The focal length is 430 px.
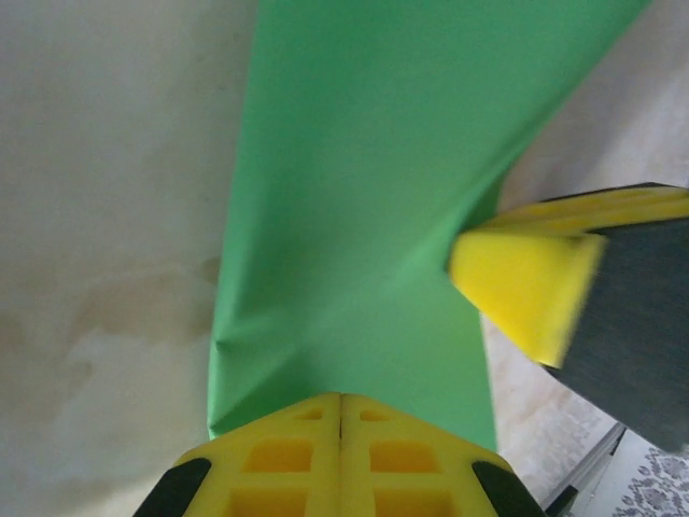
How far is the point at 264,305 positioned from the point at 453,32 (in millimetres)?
69

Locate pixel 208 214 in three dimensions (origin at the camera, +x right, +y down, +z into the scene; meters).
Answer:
(-0.021, -0.008, 0.070)

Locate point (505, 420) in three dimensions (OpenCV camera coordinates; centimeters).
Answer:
(8.9, 8.4, 22.2)

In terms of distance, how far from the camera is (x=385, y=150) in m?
0.090

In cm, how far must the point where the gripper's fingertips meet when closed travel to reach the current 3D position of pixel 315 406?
1.3

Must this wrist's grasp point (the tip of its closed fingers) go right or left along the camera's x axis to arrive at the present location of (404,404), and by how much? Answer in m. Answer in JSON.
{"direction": "right", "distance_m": 0.021}

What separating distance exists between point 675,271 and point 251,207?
0.287 feet

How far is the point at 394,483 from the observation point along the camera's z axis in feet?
0.192

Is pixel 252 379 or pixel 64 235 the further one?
pixel 252 379

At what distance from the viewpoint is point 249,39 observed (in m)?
0.064

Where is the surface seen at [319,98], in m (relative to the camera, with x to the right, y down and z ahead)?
(-0.003, -0.029, 0.075)

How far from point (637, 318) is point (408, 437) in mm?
60

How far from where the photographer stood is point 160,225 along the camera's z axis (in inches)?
2.60

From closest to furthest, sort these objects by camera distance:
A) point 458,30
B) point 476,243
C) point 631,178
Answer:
point 458,30 < point 476,243 < point 631,178

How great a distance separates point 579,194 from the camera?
0.136 metres

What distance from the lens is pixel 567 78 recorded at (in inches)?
4.97

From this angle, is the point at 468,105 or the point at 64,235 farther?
the point at 468,105

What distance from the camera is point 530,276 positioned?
0.328 ft

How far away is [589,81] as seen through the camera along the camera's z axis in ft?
0.457

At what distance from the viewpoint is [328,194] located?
85mm

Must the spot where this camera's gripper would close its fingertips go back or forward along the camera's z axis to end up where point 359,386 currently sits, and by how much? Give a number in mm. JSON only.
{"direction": "forward", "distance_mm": 24}

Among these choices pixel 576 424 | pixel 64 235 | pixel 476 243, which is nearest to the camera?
pixel 64 235

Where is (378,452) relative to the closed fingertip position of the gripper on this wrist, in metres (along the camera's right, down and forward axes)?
(0.006, -0.002, -0.023)

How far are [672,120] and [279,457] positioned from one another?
253mm

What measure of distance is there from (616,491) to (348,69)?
81.2 centimetres

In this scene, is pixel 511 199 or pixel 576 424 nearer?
pixel 511 199

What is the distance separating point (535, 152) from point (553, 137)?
1.1 centimetres
